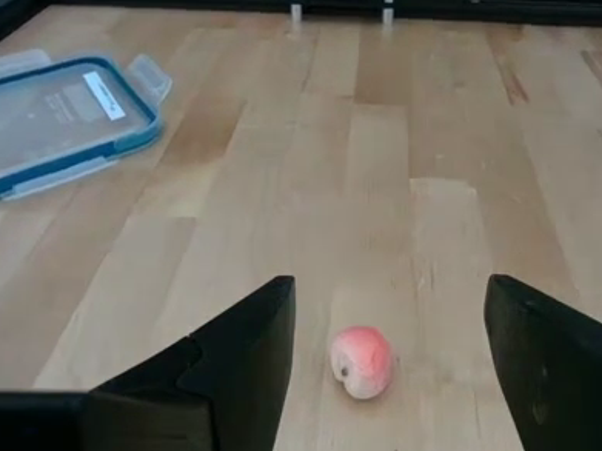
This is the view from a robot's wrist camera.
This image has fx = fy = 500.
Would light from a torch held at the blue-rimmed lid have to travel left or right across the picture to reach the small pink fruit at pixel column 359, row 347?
right
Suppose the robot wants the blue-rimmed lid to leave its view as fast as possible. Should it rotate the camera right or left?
right
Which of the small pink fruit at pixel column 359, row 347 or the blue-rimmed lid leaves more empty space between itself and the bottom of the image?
the blue-rimmed lid
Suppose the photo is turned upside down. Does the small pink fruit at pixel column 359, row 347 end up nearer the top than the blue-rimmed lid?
yes
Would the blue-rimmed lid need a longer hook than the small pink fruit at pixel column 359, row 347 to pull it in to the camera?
yes
